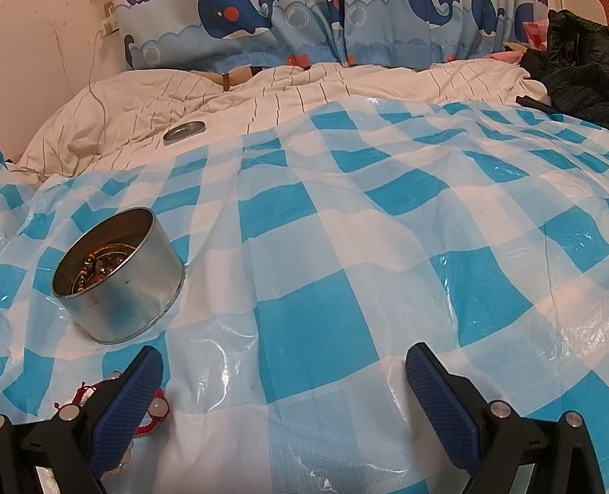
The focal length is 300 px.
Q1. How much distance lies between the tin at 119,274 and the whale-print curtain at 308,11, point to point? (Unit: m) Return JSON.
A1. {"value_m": 1.003}

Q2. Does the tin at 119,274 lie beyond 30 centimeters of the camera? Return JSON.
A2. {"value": false}

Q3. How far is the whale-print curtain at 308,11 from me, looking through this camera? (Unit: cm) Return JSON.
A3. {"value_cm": 75.9}

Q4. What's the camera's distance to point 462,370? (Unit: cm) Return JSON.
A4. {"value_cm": 11.9}

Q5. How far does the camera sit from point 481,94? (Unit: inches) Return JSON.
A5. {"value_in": 22.4}

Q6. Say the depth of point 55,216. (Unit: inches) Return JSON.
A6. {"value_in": 11.3}

